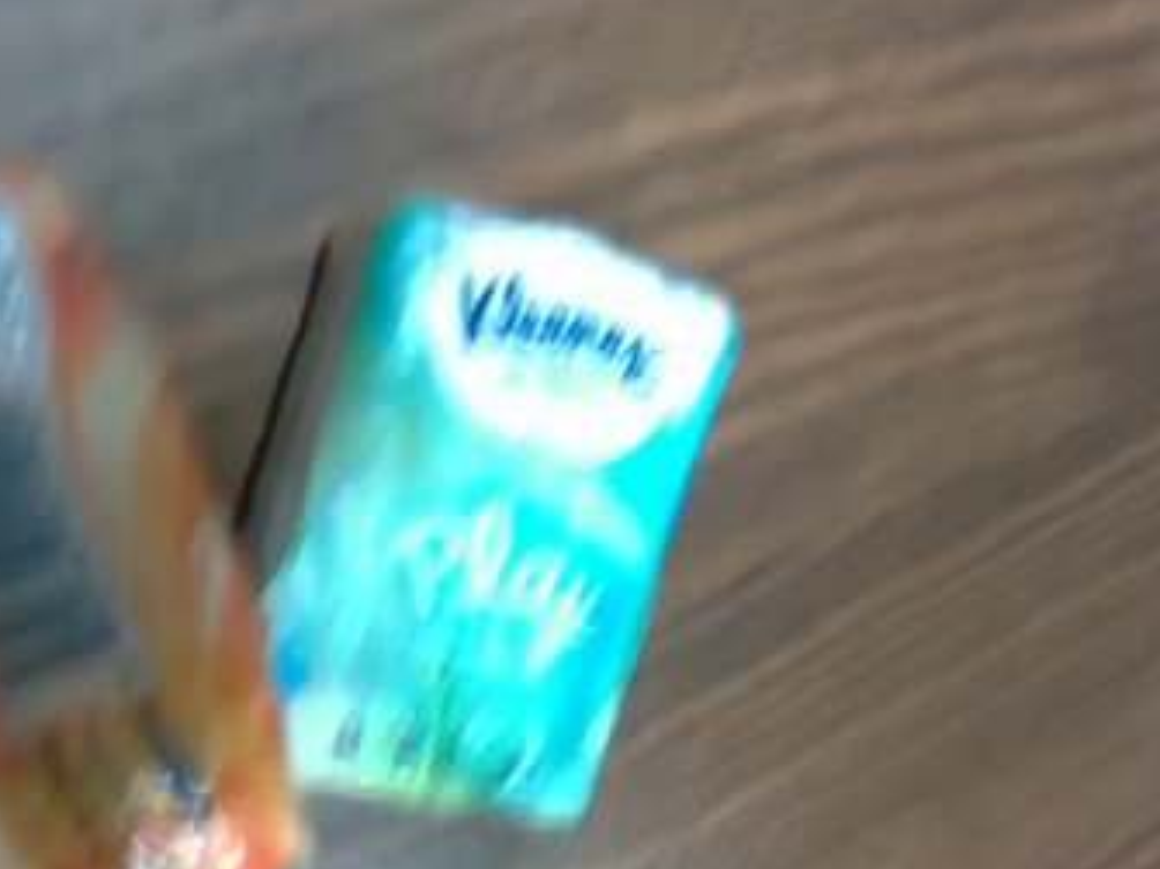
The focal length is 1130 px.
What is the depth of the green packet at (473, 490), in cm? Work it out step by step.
Real size ≈ 7.2 cm
Edge pixels: (385, 797), (552, 222)
Size in the image = √((552 − 385)² + (797 − 222)²) = 599 px
Depth = focal length × real size / size in the image = 1130 × 7.2 / 599 = 13.6 cm
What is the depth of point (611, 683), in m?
0.148
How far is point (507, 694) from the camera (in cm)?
14.1
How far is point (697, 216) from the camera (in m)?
0.169
